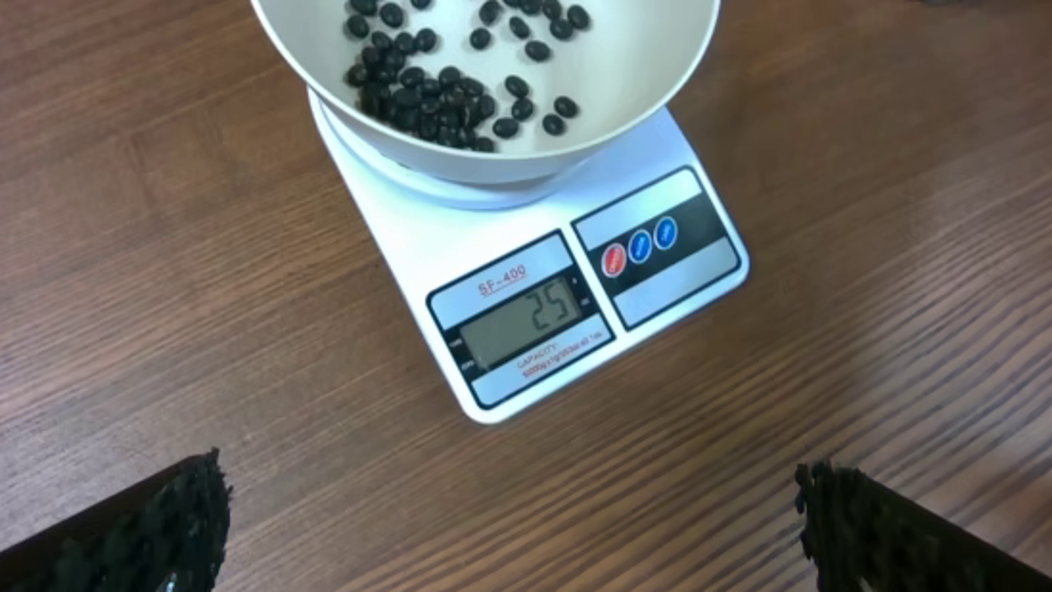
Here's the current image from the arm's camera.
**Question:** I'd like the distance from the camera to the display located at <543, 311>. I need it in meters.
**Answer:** Around 0.272 m.

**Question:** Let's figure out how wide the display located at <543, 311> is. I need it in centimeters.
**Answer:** Around 2.0 cm.

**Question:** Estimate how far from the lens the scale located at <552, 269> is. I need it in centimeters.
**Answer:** Around 27.6 cm.

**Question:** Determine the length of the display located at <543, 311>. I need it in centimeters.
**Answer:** Around 5.1 cm.

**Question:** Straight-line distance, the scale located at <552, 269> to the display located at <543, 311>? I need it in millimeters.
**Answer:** Around 19 mm.

